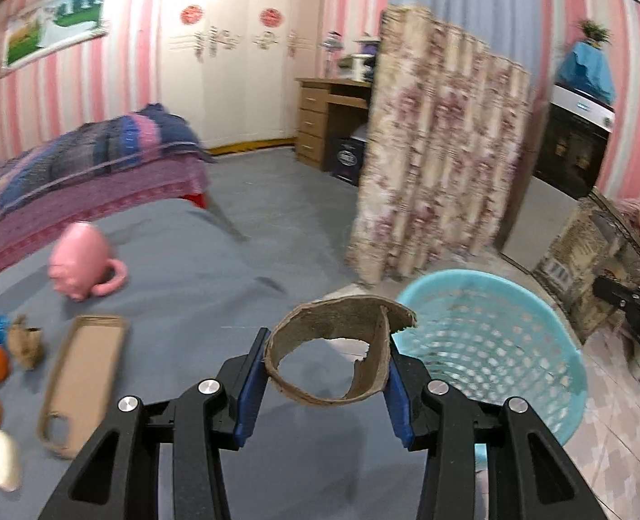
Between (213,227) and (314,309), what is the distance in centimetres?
31.5

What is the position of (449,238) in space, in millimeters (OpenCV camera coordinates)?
(550, -93, 1104)

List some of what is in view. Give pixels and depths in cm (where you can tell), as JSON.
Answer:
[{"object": "flat cardboard tray", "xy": [80, 381]}, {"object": "pink cup", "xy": [84, 263], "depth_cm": 23.3}, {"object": "blue basket", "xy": [495, 340], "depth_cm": 34.3}, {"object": "torn cardboard ring", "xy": [336, 347]}]

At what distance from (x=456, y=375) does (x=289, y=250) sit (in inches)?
36.76

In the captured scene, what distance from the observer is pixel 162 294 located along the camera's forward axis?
26.4 centimetres

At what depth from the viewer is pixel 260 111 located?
7.870 feet

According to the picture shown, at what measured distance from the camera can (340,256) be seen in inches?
48.35

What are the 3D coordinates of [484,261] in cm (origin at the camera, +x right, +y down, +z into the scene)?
(85.6, 0.5, 127.9)

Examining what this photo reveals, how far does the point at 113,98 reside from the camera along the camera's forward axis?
186.3 cm

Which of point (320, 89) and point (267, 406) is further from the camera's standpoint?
point (320, 89)

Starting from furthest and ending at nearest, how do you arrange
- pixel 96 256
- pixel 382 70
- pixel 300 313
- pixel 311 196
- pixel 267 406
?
pixel 311 196 > pixel 382 70 > pixel 96 256 > pixel 267 406 > pixel 300 313

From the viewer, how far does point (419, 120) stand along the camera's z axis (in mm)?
694

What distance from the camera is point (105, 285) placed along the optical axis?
25.3 cm

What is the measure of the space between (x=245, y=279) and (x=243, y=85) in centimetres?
254.3

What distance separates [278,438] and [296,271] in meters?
0.958

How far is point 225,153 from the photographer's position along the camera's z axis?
2433 millimetres

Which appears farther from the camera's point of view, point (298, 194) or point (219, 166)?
point (219, 166)

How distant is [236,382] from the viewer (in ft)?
0.259
